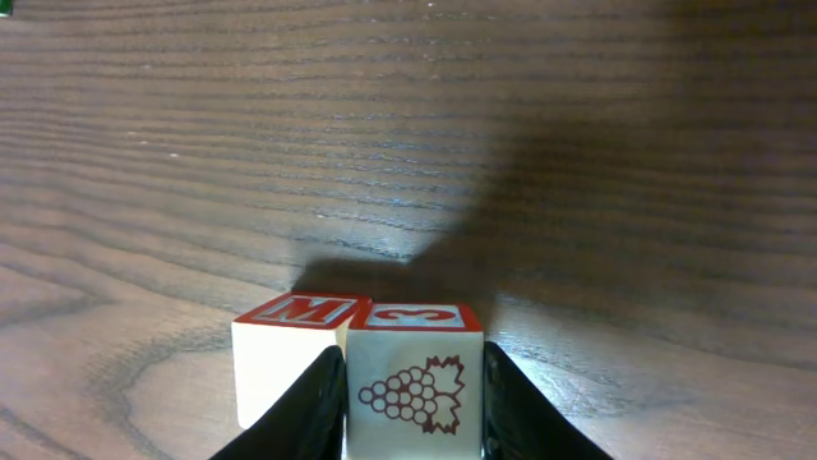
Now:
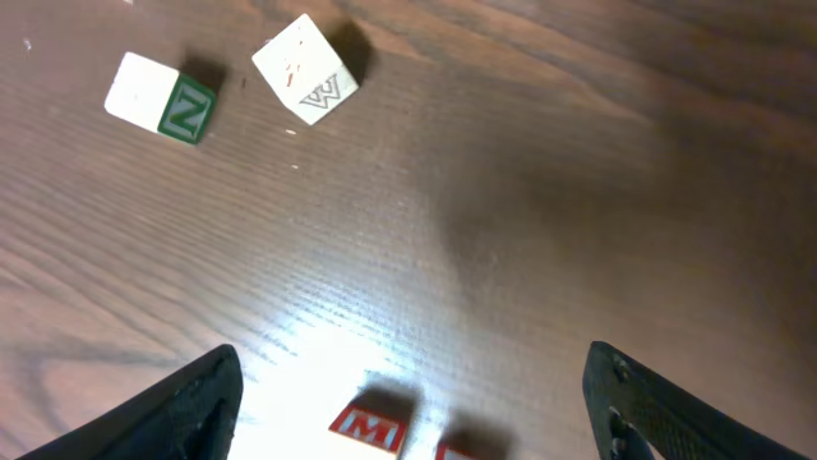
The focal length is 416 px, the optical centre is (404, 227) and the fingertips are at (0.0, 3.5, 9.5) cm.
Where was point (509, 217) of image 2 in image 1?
out of view
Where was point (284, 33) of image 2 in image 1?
out of view
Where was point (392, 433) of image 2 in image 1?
[341, 309]
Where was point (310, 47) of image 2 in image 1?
out of view
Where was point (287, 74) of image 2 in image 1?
out of view
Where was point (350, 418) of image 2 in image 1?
[280, 304]
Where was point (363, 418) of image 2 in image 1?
[302, 302]
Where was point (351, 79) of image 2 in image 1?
out of view
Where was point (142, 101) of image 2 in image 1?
out of view
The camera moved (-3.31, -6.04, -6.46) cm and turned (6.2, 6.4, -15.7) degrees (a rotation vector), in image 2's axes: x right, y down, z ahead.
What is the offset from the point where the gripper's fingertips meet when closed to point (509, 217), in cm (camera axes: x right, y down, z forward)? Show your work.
In image 1: out of view, so can't triangulate
Depth by eye ≈ 18.8 cm
Right of the camera = (x - centre x) · depth / focal length = (509 - 404) · 18.8 / 416 = 4.7 cm
Down from the camera = (y - centre y) · depth / focal length = (217 - 227) · 18.8 / 416 = -0.5 cm
Offset = (right, down, depth) - fingertips = (4.7, -0.5, 18.8) - (0.0, 3.5, 9.5) = (4.7, -4.0, 9.3) cm
Between the fingers? no
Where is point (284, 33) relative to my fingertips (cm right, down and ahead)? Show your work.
In image 1: out of view, so can't triangulate
Depth by eye ≈ 17.8 cm
Right of the camera = (x - centre x) · depth / focal length = (284 - 404) · 17.8 / 416 = -5.1 cm
Down from the camera = (y - centre y) · depth / focal length = (33 - 227) · 17.8 / 416 = -8.3 cm
Offset = (right, down, depth) - fingertips = (-5.1, -8.3, 17.8) - (0.0, 3.5, 9.5) = (-5.1, -11.8, 8.3) cm
Between the fingers? no
